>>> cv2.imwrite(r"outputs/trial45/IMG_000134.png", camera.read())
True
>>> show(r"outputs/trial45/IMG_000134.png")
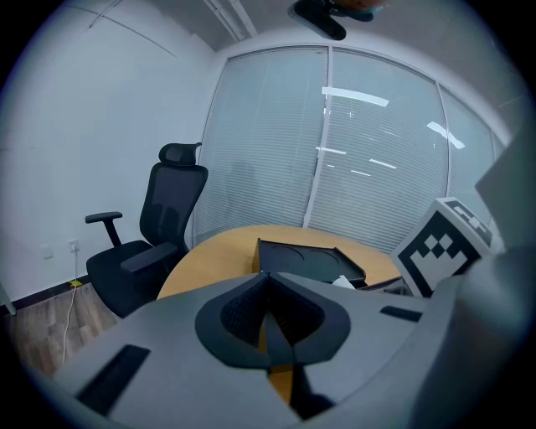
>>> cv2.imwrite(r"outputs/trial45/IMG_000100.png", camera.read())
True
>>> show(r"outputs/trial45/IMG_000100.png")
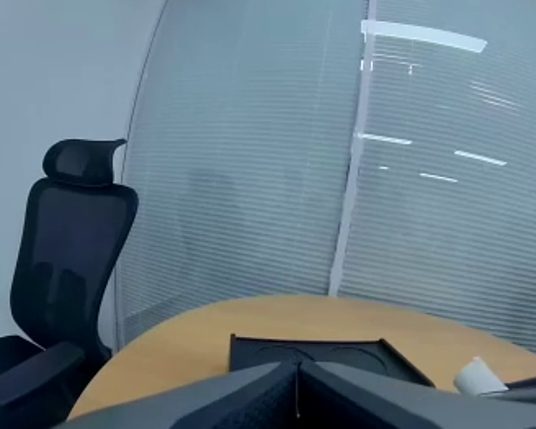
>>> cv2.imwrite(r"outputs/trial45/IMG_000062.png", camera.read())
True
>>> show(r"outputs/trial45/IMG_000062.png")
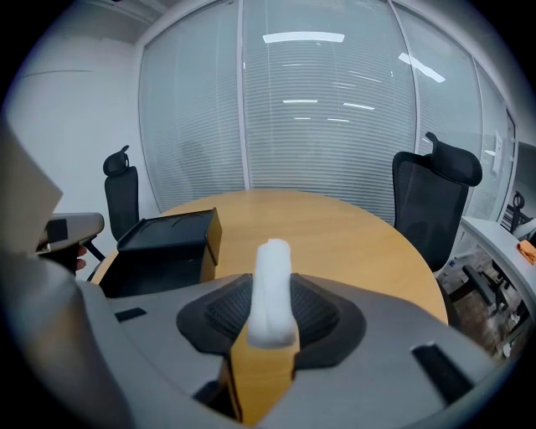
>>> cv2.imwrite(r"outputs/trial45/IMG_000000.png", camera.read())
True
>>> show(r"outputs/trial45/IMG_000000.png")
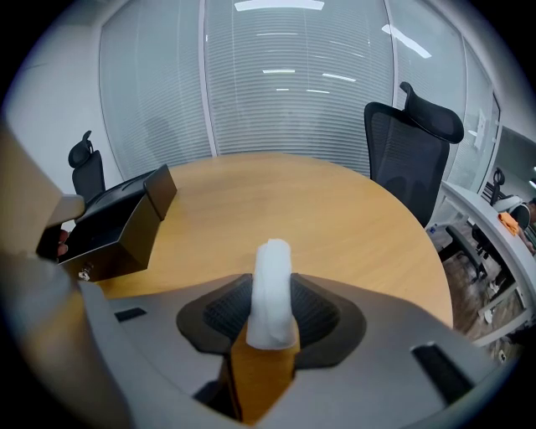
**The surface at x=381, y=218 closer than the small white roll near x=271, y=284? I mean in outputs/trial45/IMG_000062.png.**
no

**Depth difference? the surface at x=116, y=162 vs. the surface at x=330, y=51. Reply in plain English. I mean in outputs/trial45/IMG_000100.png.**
The surface at x=116, y=162 sits deeper in the scene than the surface at x=330, y=51, by 28.4 cm.

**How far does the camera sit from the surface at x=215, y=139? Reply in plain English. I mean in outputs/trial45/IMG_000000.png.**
The range from the camera to the surface at x=215, y=139 is 64.5 cm.

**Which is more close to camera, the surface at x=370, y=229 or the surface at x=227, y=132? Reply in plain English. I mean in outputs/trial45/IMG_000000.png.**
Comparing how far the surface at x=370, y=229 and the surface at x=227, y=132 are from the camera, the nearer is the surface at x=370, y=229.

